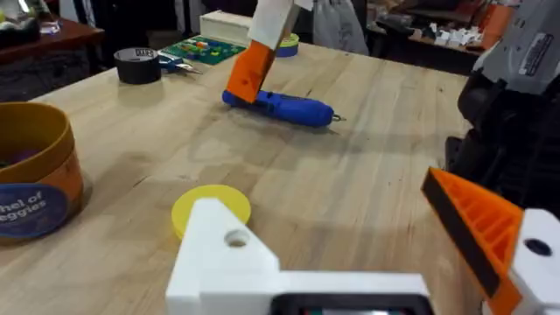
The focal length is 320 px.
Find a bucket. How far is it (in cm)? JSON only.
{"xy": [41, 184], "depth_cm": 29.9}
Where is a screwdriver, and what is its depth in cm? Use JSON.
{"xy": [306, 112], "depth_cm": 54.3}
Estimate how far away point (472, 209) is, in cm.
17.2
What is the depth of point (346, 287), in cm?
9.7
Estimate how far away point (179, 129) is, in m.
0.525
